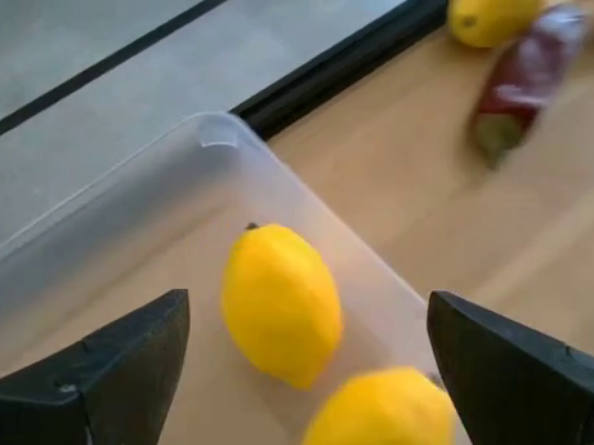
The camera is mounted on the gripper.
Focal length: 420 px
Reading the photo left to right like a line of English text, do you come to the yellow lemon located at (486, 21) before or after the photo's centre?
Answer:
after
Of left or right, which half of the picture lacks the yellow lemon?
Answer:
left
